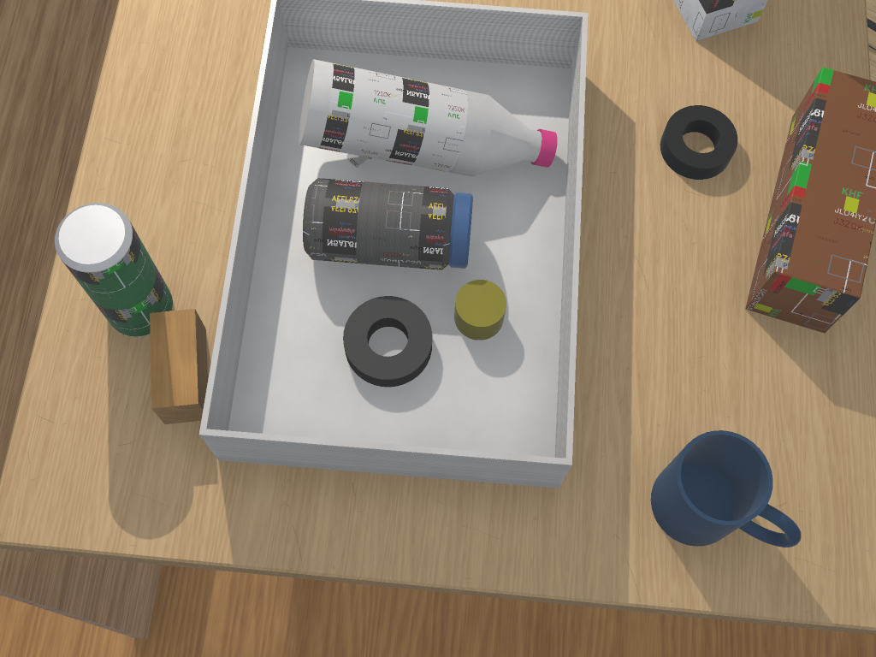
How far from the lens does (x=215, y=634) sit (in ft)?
5.223

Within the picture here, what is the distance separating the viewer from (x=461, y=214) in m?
0.806

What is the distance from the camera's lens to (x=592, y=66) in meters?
0.933

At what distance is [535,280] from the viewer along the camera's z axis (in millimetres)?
855

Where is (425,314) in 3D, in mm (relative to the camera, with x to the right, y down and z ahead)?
(-10, -11, 843)

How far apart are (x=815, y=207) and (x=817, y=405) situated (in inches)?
6.10

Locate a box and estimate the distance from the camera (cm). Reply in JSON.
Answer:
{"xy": [821, 207], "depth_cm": 80.1}

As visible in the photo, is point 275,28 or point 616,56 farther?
point 616,56

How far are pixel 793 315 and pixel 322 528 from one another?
1.326 ft

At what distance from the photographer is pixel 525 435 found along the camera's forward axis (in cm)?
80.9

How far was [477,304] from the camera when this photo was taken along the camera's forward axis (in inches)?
32.08

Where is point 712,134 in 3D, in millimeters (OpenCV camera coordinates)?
(235, -166, 902)

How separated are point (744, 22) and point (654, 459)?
0.415 meters

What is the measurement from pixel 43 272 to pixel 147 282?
1.144ft

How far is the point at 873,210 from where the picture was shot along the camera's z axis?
801mm

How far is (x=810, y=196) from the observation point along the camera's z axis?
2.640 feet

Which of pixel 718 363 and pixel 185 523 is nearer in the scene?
pixel 185 523
